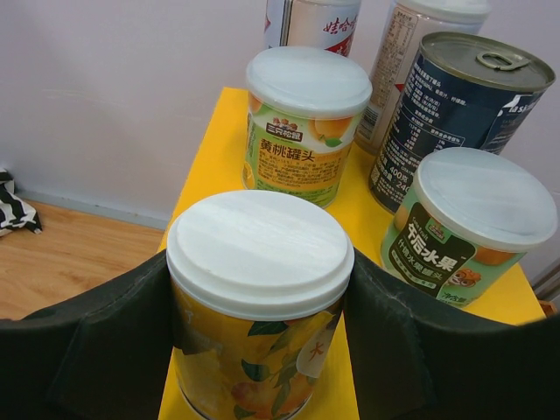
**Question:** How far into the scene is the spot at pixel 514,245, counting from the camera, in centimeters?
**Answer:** About 14.8 centimeters.

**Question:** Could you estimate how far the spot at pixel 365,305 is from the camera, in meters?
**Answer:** Somewhere near 0.100 meters.

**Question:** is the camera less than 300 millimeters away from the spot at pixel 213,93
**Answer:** no

